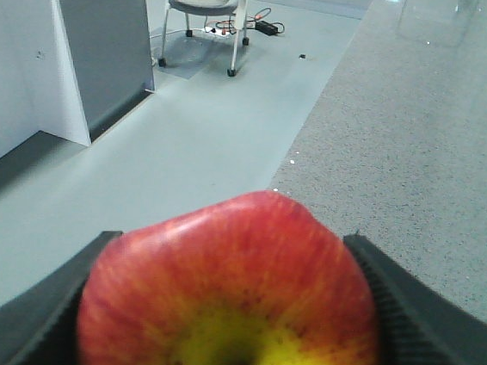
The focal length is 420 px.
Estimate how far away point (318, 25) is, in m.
3.50
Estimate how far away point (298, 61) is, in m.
2.99
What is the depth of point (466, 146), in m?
0.86
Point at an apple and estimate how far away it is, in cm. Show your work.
Location: (239, 287)
Endpoints: (86, 284), (366, 284)
Size in pixels = 366 − 86 = 280 px
Real size ≈ 6.0 cm
Distance = focal length × real size / size in pixels = 420 × 6.0 / 280 = 9.0 cm
